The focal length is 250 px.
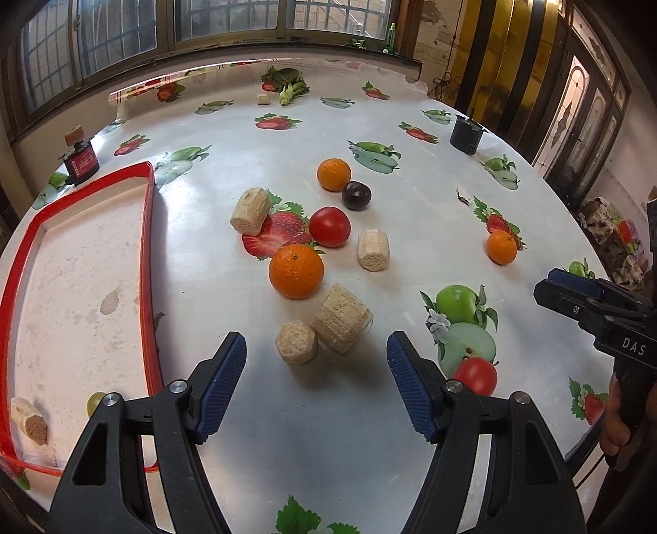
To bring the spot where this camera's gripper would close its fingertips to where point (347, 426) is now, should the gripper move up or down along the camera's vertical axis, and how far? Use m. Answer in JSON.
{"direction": "down", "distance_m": 0.056}

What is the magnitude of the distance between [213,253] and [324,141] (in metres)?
0.232

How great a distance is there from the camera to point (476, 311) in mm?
179

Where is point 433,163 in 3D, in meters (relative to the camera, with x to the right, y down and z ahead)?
(0.177, -0.159, 0.327)

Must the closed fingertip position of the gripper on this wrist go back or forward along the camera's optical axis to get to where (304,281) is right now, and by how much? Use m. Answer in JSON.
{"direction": "forward", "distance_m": 0.028}

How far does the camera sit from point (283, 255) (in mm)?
159

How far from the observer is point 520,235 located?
0.251m

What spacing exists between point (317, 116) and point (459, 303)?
380mm

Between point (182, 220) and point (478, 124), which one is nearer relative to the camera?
point (182, 220)

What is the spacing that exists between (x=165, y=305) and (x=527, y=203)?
50.7cm

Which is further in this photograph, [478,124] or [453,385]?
[478,124]

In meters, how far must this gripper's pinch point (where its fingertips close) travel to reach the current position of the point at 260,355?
0.042

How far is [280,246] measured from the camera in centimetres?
20.3

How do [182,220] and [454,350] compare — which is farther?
[182,220]

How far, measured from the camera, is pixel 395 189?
0.876 feet

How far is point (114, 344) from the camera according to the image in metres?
0.134

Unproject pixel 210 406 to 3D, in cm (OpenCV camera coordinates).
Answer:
(-3.5, 4.6, 7.0)

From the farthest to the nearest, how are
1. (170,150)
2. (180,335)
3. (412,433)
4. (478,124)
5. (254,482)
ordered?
1. (478,124)
2. (170,150)
3. (180,335)
4. (412,433)
5. (254,482)

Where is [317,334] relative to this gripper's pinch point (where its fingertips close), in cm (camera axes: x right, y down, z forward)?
(0.1, 0.3, 1.3)

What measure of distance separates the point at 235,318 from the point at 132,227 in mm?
154

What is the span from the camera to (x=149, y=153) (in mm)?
298

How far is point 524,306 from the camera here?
18.5 cm

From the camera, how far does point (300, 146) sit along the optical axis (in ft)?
1.020

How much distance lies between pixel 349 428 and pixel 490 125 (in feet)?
5.150

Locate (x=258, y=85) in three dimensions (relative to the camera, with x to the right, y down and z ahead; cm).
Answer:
(-14.0, -45.0, 48.7)

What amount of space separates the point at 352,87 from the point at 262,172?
0.493 m

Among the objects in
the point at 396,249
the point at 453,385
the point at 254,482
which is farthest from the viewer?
the point at 396,249
